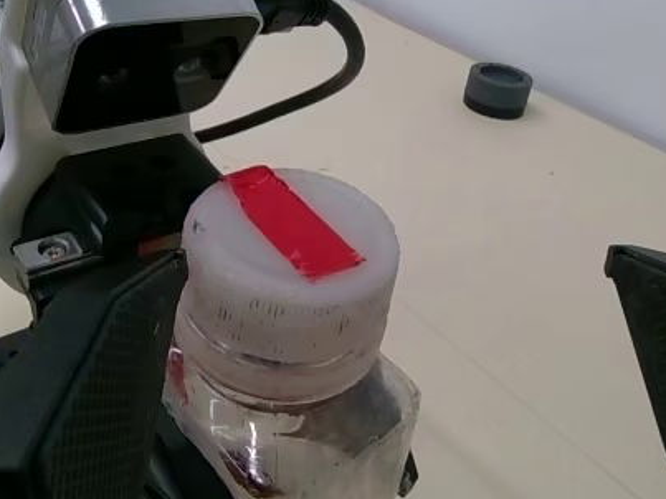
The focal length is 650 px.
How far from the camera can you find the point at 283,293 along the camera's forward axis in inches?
4.27

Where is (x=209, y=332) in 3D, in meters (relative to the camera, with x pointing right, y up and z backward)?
(-0.022, -0.015, -0.119)

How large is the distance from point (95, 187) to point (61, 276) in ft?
0.08

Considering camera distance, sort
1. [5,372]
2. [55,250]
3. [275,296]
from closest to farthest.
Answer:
1. [5,372]
2. [275,296]
3. [55,250]

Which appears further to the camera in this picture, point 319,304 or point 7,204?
point 7,204

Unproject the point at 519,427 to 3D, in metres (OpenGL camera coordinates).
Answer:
(0.097, -0.092, -0.346)

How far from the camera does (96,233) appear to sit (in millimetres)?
152

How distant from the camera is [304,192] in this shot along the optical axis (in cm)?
12.7

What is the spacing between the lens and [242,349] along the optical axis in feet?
0.38

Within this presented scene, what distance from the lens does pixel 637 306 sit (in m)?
0.10

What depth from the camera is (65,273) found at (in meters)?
0.15

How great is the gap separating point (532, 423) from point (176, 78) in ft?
0.91

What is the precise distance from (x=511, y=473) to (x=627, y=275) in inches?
9.87

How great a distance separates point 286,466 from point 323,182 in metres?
0.06

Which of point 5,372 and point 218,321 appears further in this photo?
point 218,321

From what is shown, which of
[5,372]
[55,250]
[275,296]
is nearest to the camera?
[5,372]

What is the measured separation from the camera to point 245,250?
0.12 meters

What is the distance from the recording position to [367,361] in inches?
5.07

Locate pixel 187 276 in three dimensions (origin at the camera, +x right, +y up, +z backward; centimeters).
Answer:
(-2.5, -0.5, -11.3)

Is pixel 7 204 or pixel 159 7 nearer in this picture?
pixel 159 7

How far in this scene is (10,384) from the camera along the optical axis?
6.5 centimetres

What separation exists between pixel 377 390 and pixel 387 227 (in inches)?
1.36

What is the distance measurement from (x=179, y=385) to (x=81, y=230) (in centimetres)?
5.1
